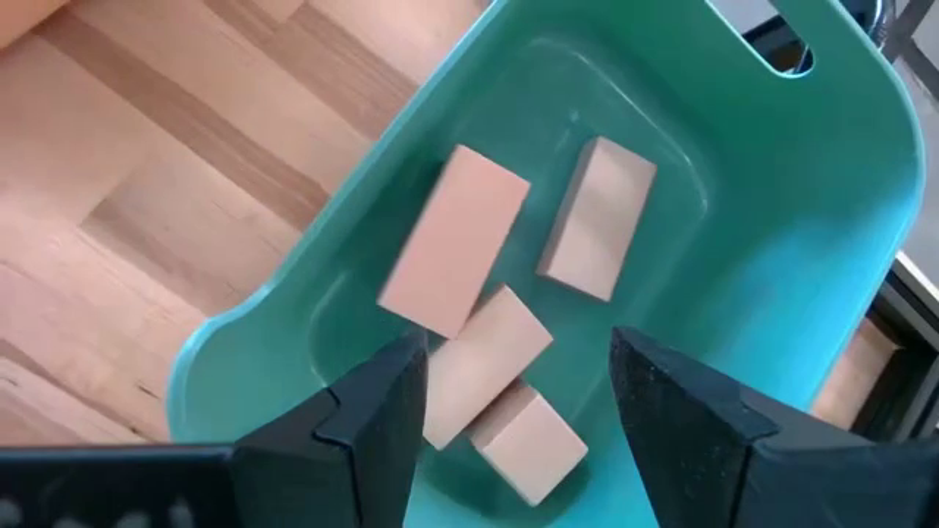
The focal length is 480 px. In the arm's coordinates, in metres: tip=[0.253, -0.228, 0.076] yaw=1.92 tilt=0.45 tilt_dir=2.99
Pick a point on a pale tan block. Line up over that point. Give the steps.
Pale tan block: pixel (477, 197)
Going straight down, the gripper lands at: (466, 321)
Gap right in the picture ~ 0.002 m
Gap up in the picture ~ 0.043 m
Picture right, in the arm's axes = (cos(yaw), sin(yaw)) = (cos(1.92), sin(1.92)) = (-0.342, 0.940)
Picture up, in the arm's axes = (-sin(yaw), cos(yaw)) = (-0.940, -0.342)
Move = gap right * picture right + gap up * picture up = 0.002 * (-0.342, 0.940) + 0.043 * (-0.940, -0.342) = (-0.041, -0.013) m
Goal = tip + move = (0.253, -0.228) + (-0.041, -0.013) = (0.212, -0.241) m
Length of the move = sqrt((-0.041)**2 + (-0.013)**2) = 0.043 m
Already lined up (within 0.02 m)? 0.043 >= 0.02, so no
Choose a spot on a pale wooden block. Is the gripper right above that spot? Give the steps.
Pale wooden block: pixel (611, 182)
Going straight down, the gripper lands at: (466, 321)
Gap right in the picture ~ 0.061 m
Gap up in the picture ~ 0.054 m
Picture right, in the arm's axes = (cos(yaw), sin(yaw)) = (cos(1.92), sin(1.92)) = (-0.342, 0.940)
Picture up, in the arm's axes = (-sin(yaw), cos(yaw)) = (-0.940, -0.342)
Move = gap right * picture right + gap up * picture up = 0.061 * (-0.342, 0.940) + 0.054 * (-0.940, -0.342) = (-0.072, 0.039) m
Goal = tip + move = (0.253, -0.228) + (-0.072, 0.039) = (0.181, -0.189) m
Length of the move = sqrt((-0.072)**2 + 0.039**2) = 0.082 m
Lined up (within 0.02 m)? 0.082 >= 0.02, so no
